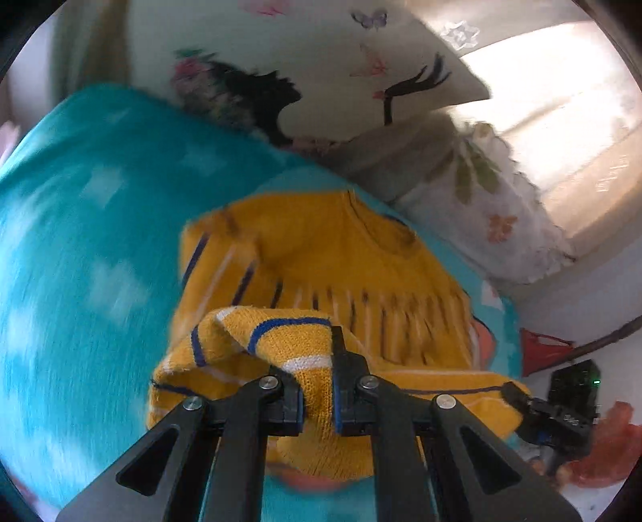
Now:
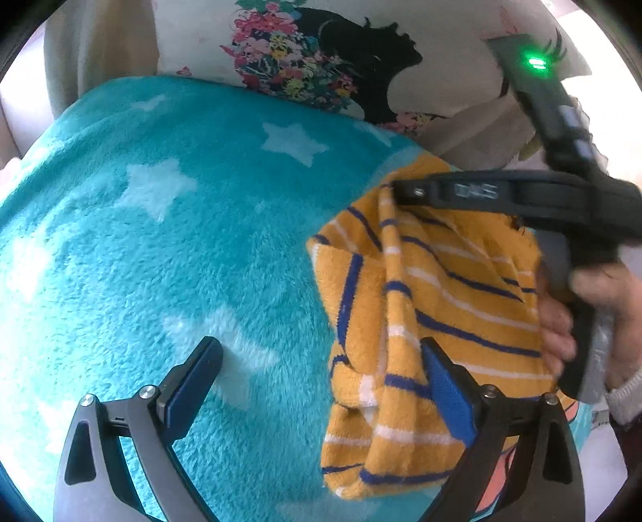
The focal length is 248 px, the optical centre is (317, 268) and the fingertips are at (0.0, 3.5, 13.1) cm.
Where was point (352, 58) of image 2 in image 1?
[249, 97]
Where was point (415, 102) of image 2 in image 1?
[306, 130]
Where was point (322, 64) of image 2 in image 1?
[229, 100]
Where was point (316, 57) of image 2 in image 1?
[225, 95]
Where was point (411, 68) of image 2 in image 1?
[294, 103]
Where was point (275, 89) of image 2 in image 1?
[203, 114]
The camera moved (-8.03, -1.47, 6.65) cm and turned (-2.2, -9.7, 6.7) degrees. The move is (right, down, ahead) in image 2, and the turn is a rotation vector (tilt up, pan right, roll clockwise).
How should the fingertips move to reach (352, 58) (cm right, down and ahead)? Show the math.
Match in image 1: (249, 97)
Lens distortion: too large to triangulate
Depth: about 13.3 cm
Right of the camera: about 2.5 cm
Down from the camera: about -15.5 cm
Offset = (right, down, depth) - fingertips = (2.5, -15.5, 13.3) - (0.0, 3.5, 13.1) = (2.5, -19.0, 0.2) cm
Is that point where the fingertips would close? no
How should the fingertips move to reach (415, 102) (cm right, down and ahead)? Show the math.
Match in image 1: (306, 130)
Lens distortion: too large to triangulate
Depth: about 17.6 cm
Right of the camera: about 8.9 cm
Down from the camera: about -15.1 cm
Offset = (right, down, depth) - fingertips = (8.9, -15.1, 17.6) - (0.0, 3.5, 13.1) = (8.9, -18.6, 4.5) cm
Is that point where the fingertips would close? no
